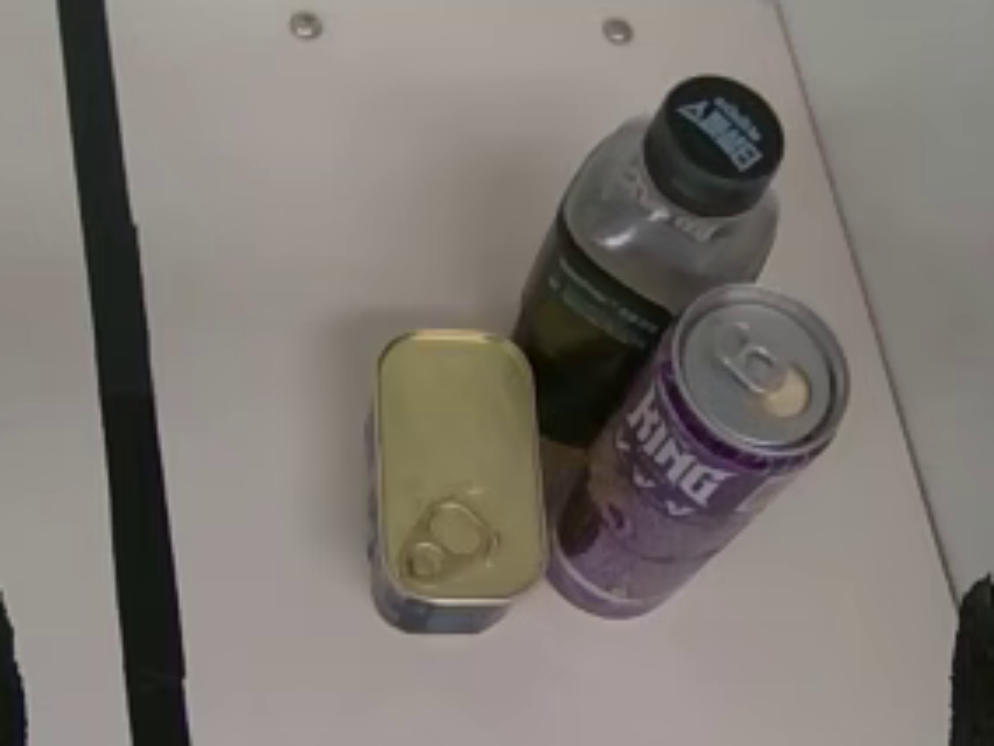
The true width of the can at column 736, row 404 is 5.2 cm.
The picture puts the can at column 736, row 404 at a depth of 38.8 cm.
